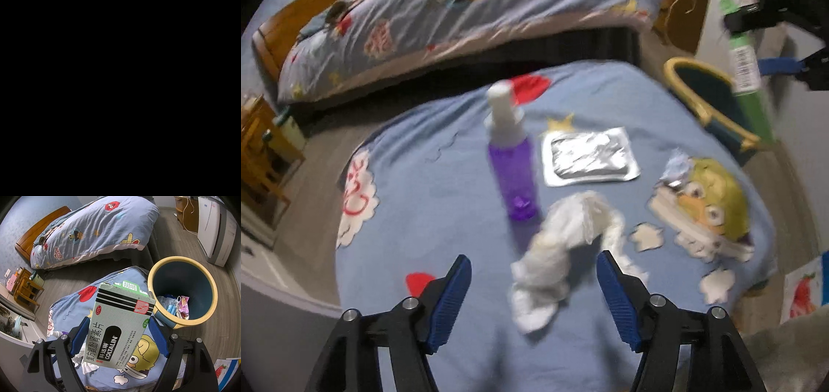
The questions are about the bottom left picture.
> the depth at the matching blue duvet located at (93, 233)? Use cm. No need to be exact.
42 centimeters or so.
> Estimate, in the real 3D scene, the distance from the yellow-rimmed blue bin located at (183, 292) to the matching blue duvet located at (93, 233). Use cm. No need to be exact.
Roughly 58 centimeters in a straight line.
> the green-grey Coltalin medicine box located at (120, 328) or point (43, 270) nearer to camera
The green-grey Coltalin medicine box located at (120, 328).
> Which is nearer in depth, the yellow-rimmed blue bin located at (183, 292) or point (95, 257)?
The nearer one is the yellow-rimmed blue bin located at (183, 292).
> Point (97, 367) is how far from the green-grey Coltalin medicine box located at (120, 328)? Use cm. No need to be exact.
roughly 24 centimeters
> Estimate how far from the lens point (185, 259) is. Use cm. No need to be exact.
Its depth is about 27 centimeters.
> Quick one: depth of point (74, 226)? Use cm. No need to be exact.
About 43 centimeters from the camera.
